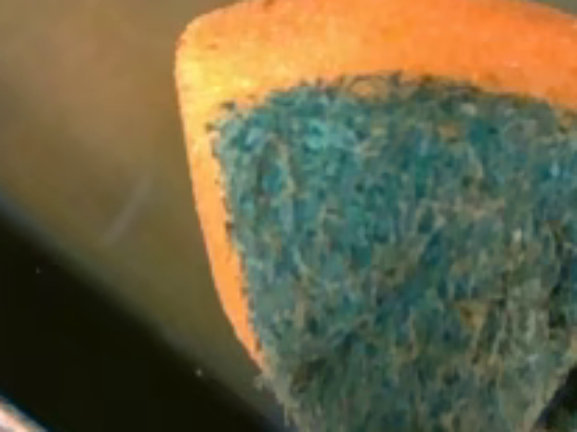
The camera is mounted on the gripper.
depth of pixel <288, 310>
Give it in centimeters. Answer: 7.3
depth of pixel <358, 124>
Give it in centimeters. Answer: 6.6
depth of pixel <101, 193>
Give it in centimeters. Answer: 17.0
